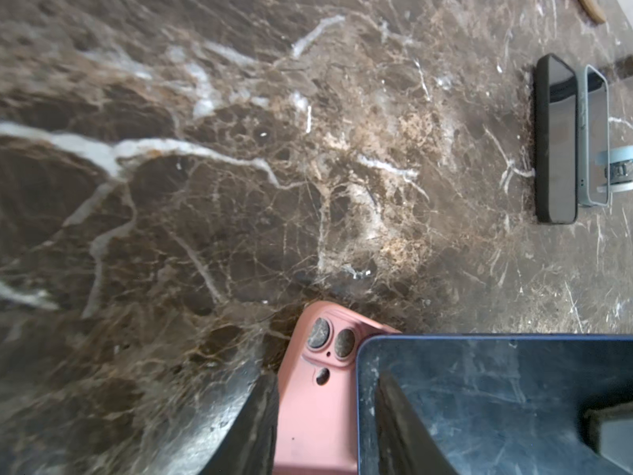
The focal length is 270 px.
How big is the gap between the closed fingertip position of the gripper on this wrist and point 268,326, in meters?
0.04

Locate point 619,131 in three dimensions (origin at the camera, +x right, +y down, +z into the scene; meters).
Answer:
(0.457, -0.149, 0.383)

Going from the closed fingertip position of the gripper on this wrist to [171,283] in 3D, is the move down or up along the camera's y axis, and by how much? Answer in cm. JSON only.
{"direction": "up", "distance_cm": 3.5}

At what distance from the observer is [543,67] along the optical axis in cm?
24.1

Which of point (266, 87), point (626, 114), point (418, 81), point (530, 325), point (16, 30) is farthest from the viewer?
point (626, 114)

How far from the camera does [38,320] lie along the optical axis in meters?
0.08

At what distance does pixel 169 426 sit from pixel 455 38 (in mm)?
267

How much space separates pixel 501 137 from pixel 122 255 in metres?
0.27

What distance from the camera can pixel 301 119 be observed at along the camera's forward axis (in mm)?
127

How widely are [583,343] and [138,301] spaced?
0.19 m

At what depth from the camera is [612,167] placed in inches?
13.01

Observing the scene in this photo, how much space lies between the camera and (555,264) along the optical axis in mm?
265

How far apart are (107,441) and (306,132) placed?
133mm

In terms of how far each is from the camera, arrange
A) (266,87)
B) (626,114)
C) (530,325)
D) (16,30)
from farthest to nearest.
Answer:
(626,114) > (530,325) > (266,87) > (16,30)

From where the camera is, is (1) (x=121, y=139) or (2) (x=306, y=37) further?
(2) (x=306, y=37)

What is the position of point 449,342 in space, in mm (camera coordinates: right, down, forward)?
(64, 47, 125)

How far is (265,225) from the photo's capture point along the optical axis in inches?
4.64

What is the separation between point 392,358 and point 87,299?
0.12 meters

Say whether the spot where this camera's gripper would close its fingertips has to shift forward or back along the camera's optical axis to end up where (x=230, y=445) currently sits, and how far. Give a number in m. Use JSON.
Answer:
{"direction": "back", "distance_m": 0.029}

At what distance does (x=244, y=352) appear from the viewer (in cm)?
11.3

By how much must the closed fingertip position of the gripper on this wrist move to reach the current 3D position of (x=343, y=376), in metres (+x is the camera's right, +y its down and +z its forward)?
(0.011, 0.013, 0.036)

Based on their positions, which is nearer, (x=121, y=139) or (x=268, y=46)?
(x=121, y=139)

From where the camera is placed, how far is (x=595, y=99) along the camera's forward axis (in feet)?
1.00

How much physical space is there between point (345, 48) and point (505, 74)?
172mm

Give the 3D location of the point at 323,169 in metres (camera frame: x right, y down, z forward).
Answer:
(0.004, -0.032, 0.133)

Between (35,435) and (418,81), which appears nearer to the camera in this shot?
(35,435)

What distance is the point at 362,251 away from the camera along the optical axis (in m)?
0.14
